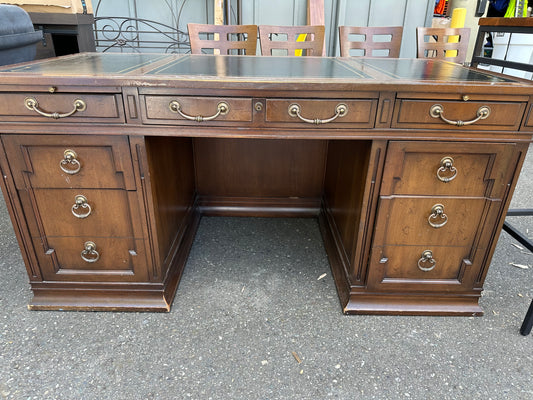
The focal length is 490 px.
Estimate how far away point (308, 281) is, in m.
1.687
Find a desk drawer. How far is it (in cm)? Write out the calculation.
Pixel: (448, 169)
Edge pixels: (384, 170), (513, 168)
Size in pixels = √((513 − 384)² + (170 − 168)²) = 129 px
Actual size ≈ 35.9 cm
Depth = focal length × actual size ÷ size in pixels = 490 × 35.9 ÷ 129 = 136.4 cm
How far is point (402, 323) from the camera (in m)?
1.509
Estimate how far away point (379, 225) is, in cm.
143.2
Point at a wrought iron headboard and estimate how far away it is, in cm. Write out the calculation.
Pixel: (138, 36)
Edge pixels: (94, 31), (188, 41)
Size in pixels = √((188 − 94)² + (41 − 31)²) = 95 px
Actual size ≈ 66.3 cm
Depth = focal length × actual size ÷ size in pixels = 490 × 66.3 ÷ 95 = 342.0 cm
